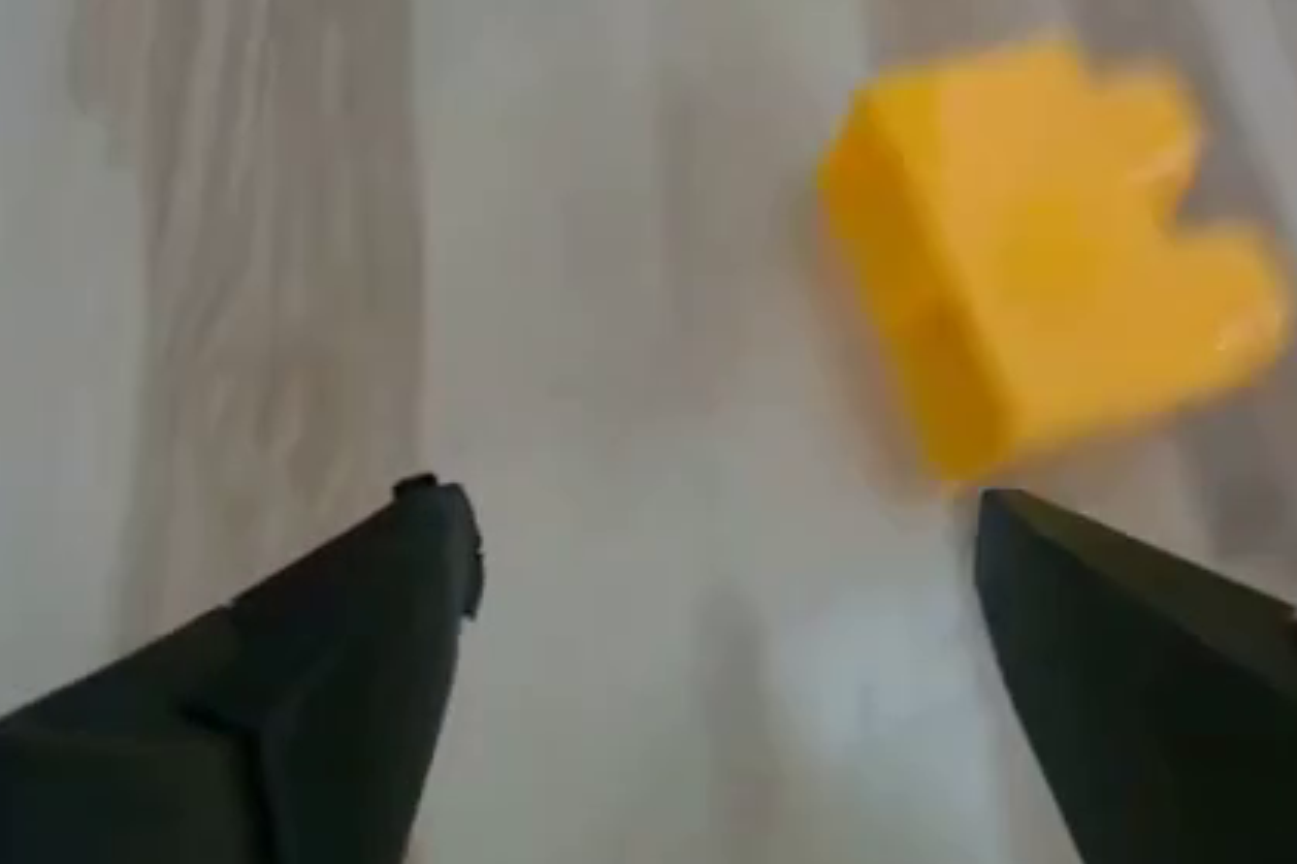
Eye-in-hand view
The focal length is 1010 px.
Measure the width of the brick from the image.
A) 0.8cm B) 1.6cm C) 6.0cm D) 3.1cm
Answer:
C
